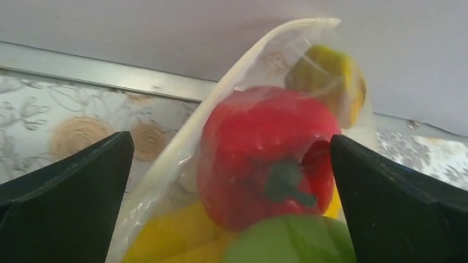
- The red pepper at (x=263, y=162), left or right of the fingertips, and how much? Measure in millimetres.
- Right by 15 mm
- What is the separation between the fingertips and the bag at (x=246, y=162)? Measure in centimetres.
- 1 cm
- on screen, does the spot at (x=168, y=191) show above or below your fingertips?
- Below
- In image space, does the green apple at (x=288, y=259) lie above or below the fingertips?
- Below
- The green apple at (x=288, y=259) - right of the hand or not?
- Yes
